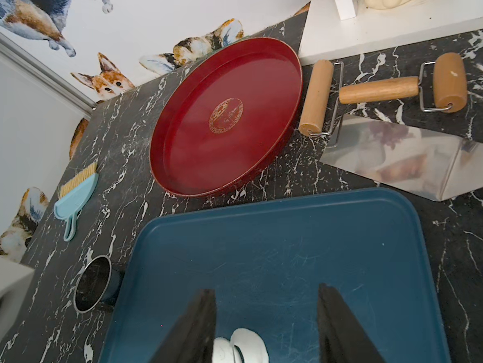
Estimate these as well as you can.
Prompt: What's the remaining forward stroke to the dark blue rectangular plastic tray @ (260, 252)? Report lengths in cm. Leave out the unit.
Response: 16.9

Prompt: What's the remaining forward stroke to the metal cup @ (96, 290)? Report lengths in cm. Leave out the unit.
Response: 20.2

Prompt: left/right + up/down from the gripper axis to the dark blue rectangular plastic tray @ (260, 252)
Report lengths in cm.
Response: 0.9 to the left, then 15.8 down

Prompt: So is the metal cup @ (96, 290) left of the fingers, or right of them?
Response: left

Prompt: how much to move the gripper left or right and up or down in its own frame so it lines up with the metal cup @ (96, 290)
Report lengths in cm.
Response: 24.6 to the left, then 26.4 down

